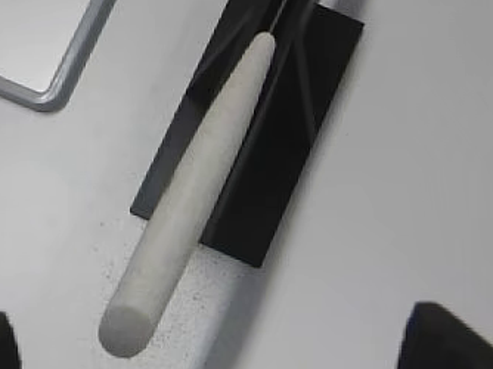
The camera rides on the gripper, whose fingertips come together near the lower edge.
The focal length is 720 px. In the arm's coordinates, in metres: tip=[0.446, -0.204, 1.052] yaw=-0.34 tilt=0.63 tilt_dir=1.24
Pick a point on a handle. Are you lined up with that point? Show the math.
Handle: pixel (191, 198)
Spot straight below the gripper: (209, 366)
Error right in the picture ≈ -0.006 m
Error up in the picture ≈ 0.057 m
Picture right, in the arm's axes = (cos(yaw), sin(yaw)) = (cos(-0.34), sin(-0.34)) = (0.943, -0.333)
Picture up, in the arm's axes = (-sin(yaw), cos(yaw)) = (0.333, 0.943)
Move = error right × picture right + error up × picture up = -0.006 × (0.943, -0.333) + 0.057 × (0.333, 0.943) = (0.013, 0.056) m
Target = tip + move = (0.446, -0.204) + (0.013, 0.056) = (0.459, -0.148) m
Length of the move = √(0.013² + 0.056²) = 0.057 m
Lined up (within 0.02 m)? 0.057 ≥ 0.02, so no
